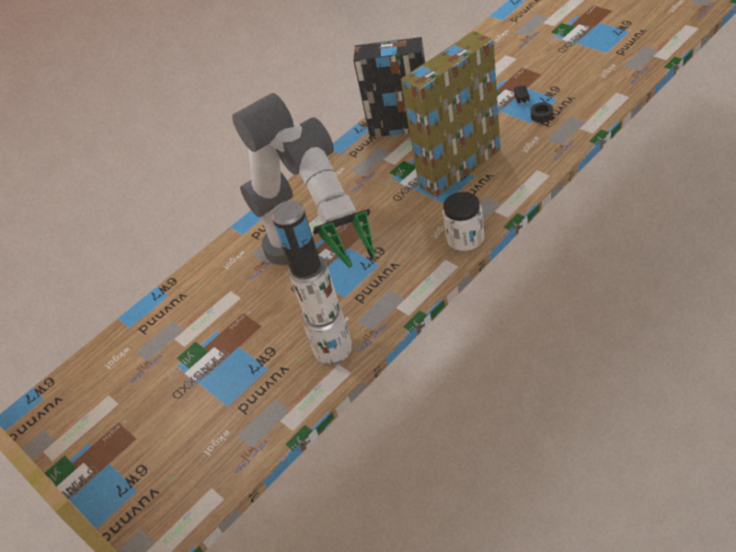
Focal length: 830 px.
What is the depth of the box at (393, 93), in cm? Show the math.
True span ≈ 22.0 cm
Edges: (387, 42), (398, 133)
Span in pixels = √((398 − 387)² + (133 − 42)²) = 92 px
Depth = focal length × true span ÷ span in pixels = 830 × 22.0 ÷ 92 = 198.5 cm
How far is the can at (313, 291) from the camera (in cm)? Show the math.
True span ≈ 6.1 cm
Edges: (298, 298), (332, 285)
Span in pixels = √((332 − 298)² + (298 − 285)²) = 36 px
Depth = focal length × true span ÷ span in pixels = 830 × 6.1 ÷ 36 = 140.6 cm
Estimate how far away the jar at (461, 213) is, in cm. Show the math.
True span ≈ 11.4 cm
Edges: (459, 193), (467, 249)
Span in pixels = √((467 − 459)² + (249 − 193)²) = 57 px
Depth = focal length × true span ÷ span in pixels = 830 × 11.4 ÷ 57 = 166.0 cm
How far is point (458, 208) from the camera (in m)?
1.616
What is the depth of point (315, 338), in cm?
148.3
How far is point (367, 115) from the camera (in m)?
1.920
